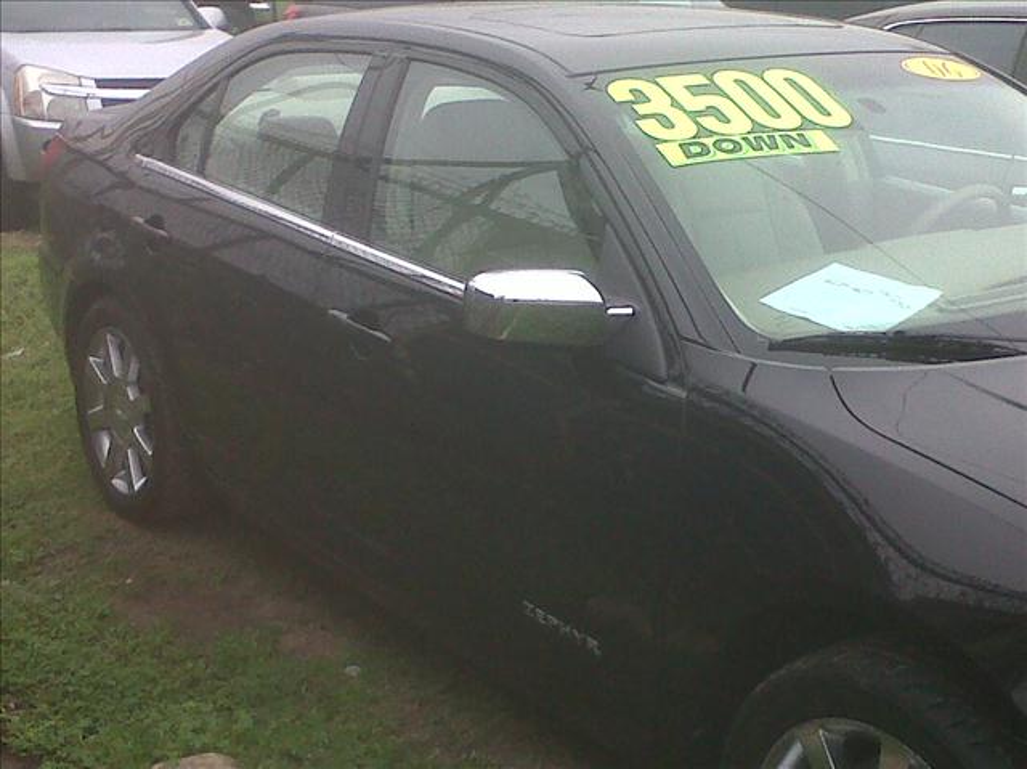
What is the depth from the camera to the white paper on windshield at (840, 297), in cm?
287.3
